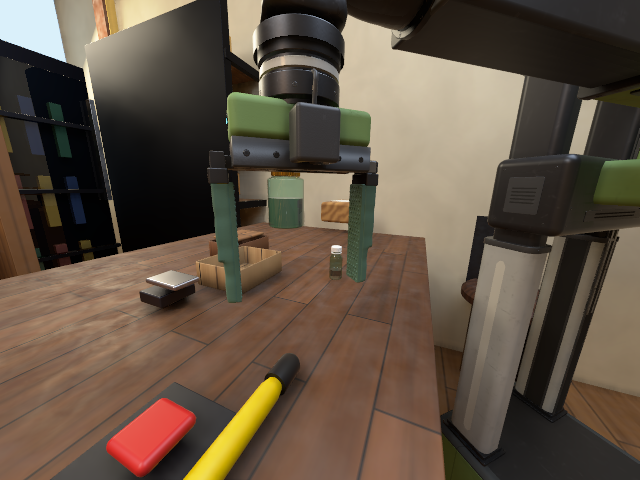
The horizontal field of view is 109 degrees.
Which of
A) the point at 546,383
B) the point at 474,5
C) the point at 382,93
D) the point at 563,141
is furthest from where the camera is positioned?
the point at 382,93

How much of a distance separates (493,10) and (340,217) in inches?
37.47

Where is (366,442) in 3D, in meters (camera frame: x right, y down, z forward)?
(0.043, 0.186, 0.211)

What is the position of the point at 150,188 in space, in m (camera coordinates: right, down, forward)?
(-1.377, -0.419, 1.862)

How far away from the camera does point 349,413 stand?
23.8 centimetres

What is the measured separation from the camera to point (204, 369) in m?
0.29

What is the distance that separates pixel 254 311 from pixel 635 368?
198.5 centimetres

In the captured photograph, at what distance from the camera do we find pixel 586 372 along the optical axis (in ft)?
4.17

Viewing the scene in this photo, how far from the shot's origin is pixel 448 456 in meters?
0.75

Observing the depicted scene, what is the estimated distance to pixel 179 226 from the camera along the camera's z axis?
181.8 cm

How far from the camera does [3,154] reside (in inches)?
37.44

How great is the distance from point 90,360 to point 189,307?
5.79 inches

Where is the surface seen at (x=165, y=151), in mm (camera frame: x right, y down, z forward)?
(-1151, -660, 1708)

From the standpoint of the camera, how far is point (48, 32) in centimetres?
240.5

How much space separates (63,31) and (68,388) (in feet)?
13.37

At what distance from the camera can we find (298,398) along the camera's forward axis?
25.3 centimetres

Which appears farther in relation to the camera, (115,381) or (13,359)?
(13,359)

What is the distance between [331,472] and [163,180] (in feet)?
6.93

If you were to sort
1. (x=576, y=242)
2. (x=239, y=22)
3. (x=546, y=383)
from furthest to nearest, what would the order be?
(x=239, y=22) → (x=546, y=383) → (x=576, y=242)

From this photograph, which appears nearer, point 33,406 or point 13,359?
point 33,406

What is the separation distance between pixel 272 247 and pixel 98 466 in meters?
0.70

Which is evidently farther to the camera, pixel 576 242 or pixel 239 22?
pixel 239 22

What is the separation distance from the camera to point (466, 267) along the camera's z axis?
1.40m
